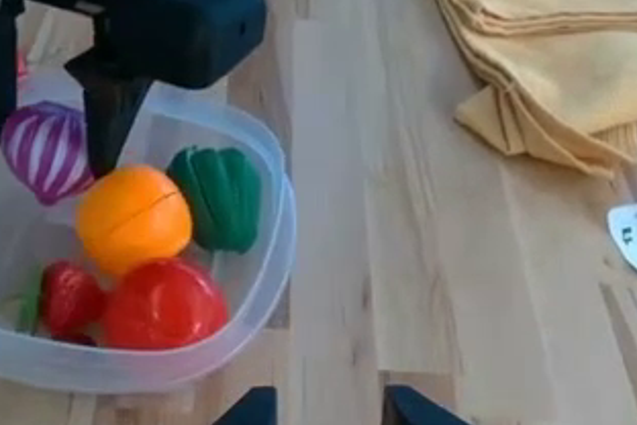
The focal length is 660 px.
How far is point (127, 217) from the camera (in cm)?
28.7
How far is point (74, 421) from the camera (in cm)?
28.9
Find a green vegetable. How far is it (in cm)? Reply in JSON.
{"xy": [215, 176], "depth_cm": 32.8}
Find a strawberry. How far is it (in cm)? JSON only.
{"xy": [70, 289], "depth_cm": 29.2}
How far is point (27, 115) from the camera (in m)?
0.292
